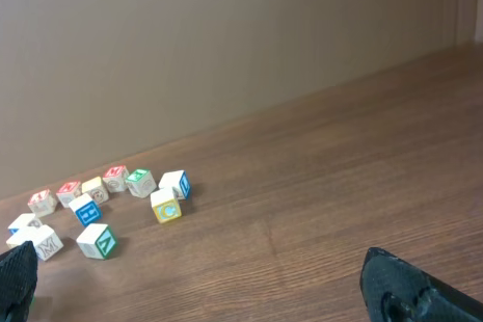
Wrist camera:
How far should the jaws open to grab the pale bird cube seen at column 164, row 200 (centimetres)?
3.4 cm.
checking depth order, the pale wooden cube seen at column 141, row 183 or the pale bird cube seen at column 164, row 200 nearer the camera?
The pale bird cube.
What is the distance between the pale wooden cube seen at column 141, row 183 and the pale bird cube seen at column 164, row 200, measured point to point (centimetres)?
8.2 cm.
